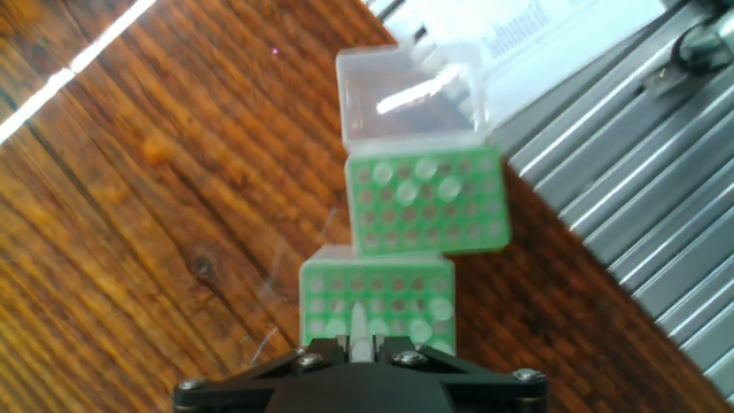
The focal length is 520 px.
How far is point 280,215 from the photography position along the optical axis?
0.56 meters

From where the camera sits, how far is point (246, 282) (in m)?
0.56

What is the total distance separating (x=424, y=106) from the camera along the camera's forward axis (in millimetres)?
550

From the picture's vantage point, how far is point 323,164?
0.56m

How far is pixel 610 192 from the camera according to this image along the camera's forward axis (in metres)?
0.56

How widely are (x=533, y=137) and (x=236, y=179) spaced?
12.66 inches

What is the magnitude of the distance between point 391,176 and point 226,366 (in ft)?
1.00

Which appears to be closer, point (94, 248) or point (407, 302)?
point (407, 302)

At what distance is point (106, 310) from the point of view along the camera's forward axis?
1.851 ft

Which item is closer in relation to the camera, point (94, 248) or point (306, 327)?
point (306, 327)

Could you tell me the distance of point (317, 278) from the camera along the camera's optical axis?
16.91 inches

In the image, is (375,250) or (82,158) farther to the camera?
(82,158)

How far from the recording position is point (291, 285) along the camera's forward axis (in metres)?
0.56

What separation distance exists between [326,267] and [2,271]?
0.39m

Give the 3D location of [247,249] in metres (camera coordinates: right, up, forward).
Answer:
(-0.134, -0.052, 0.561)

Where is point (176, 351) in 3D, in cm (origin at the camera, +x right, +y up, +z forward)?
(-21.2, -16.3, 56.7)

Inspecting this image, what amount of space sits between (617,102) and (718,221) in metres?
0.17

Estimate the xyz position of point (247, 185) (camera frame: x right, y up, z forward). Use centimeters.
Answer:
(-13.3, 1.7, 55.7)

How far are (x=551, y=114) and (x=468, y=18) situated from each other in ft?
0.44

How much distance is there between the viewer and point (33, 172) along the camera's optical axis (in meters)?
0.56

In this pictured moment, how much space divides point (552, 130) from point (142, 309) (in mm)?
481
